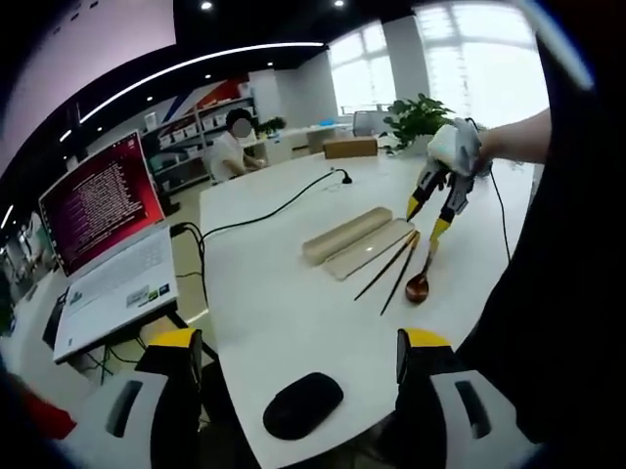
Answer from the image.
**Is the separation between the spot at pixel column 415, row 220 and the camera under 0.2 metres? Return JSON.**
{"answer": false}

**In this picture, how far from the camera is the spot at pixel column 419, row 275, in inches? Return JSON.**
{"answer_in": 12.3}

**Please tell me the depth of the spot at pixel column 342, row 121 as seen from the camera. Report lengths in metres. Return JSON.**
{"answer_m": 3.928}

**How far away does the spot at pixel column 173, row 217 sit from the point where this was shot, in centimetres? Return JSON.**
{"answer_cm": 305.1}

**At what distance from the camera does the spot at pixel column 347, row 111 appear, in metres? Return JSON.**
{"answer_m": 3.680}

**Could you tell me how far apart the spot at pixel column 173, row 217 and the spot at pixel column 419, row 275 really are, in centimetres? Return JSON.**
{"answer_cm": 375.5}

